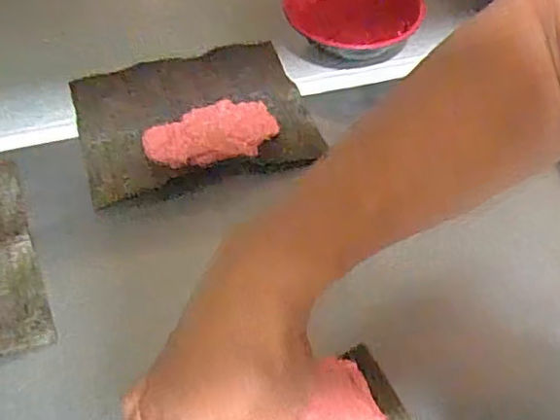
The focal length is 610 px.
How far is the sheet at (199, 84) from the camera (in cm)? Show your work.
Edge pixels: (80, 147), (301, 96)
Actual size: about 20.3 cm
Size in the image = sqrt((301 - 80)^2 + (147 - 96)^2) = 227 px
Distance = focal length * actual size / size in the image = 610 * 20.3 / 227 = 54.6 cm
